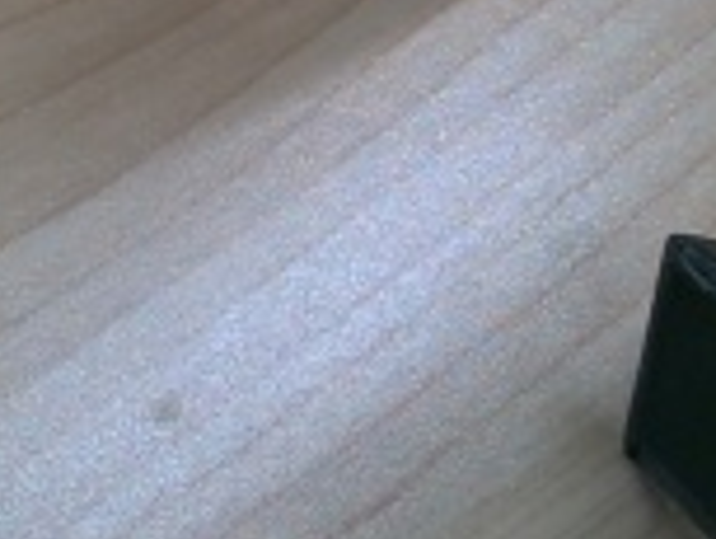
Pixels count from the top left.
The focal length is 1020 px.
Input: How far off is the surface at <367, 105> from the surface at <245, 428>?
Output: Roughly 4.3 cm.
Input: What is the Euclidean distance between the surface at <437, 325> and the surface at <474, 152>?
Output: Estimated: 2.3 cm.
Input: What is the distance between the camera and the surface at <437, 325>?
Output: About 11.4 cm from the camera.
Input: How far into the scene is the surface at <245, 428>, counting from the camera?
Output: 10.4 cm.
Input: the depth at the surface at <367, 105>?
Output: Somewhere near 12.5 cm.
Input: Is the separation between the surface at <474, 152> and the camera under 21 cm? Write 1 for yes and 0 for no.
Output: 1
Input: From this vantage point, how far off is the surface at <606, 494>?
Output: About 10.9 cm.
